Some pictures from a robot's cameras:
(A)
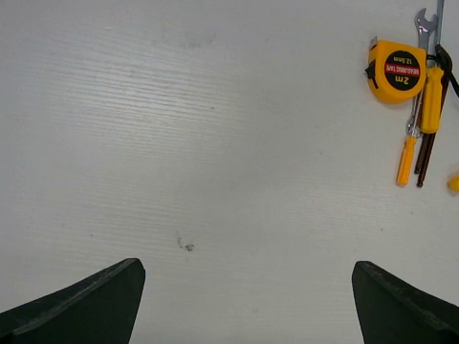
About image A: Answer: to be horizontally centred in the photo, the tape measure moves left.
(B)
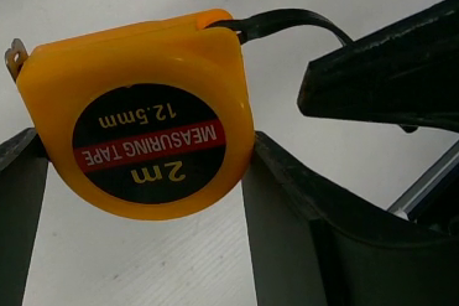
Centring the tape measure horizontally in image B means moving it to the right.
